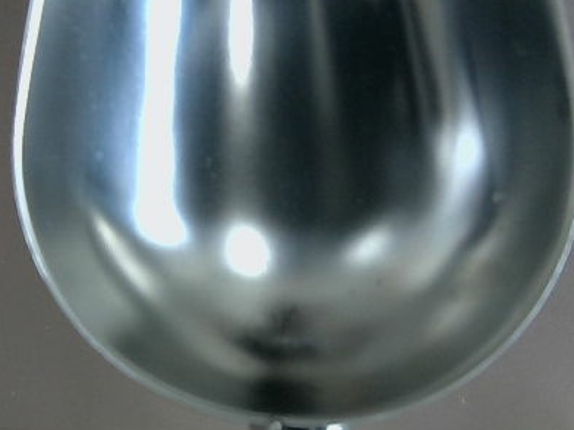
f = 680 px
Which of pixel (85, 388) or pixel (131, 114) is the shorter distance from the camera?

pixel (131, 114)

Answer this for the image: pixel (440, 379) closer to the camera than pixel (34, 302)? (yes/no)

yes

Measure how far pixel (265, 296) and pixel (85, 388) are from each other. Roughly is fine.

288 millimetres

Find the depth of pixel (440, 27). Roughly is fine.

128 millimetres

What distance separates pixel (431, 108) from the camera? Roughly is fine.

124 millimetres

